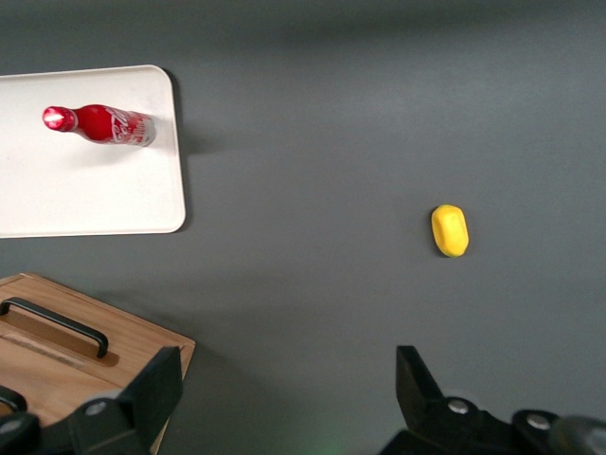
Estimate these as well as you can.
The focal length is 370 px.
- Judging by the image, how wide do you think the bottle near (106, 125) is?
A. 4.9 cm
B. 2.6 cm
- A
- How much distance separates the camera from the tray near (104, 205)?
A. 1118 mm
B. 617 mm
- B
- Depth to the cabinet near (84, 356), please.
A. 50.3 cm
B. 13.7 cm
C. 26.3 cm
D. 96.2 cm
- A
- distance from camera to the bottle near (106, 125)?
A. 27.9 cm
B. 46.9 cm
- B
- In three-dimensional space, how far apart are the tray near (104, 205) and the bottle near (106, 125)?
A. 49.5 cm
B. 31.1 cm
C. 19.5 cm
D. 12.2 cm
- C
